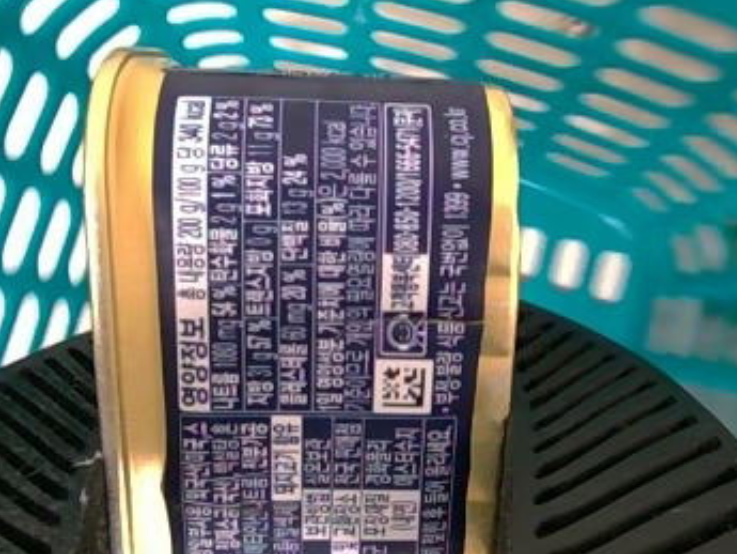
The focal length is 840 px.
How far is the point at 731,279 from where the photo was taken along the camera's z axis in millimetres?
273

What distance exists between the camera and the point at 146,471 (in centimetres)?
10.0

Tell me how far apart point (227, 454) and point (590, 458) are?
4.3 centimetres

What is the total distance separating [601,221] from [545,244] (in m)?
0.024

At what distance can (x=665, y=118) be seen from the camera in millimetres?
255

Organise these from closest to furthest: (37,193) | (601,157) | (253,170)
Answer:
(253,170) < (37,193) < (601,157)

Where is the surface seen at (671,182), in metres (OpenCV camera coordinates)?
(0.106, -0.033, 0.291)

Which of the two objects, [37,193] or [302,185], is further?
[37,193]

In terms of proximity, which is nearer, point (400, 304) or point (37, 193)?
point (400, 304)

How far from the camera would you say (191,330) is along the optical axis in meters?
0.097

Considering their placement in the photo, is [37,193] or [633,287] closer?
[37,193]

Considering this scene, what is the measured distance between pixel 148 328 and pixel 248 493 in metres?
0.024

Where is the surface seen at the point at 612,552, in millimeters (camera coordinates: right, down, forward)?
(25, 28, 82)

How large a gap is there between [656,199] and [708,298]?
4.3cm

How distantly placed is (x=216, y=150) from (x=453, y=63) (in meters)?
0.185

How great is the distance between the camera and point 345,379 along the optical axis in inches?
3.93

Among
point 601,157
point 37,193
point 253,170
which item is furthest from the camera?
point 601,157

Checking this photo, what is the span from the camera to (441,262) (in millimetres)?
98

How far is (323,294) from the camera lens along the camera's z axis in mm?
98

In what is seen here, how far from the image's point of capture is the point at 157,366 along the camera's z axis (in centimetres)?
9.8

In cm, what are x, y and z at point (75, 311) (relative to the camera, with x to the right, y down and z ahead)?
(-9.9, 1.2, 28.2)

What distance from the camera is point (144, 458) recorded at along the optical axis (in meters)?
0.100

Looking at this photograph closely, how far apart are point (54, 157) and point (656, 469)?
0.677ft
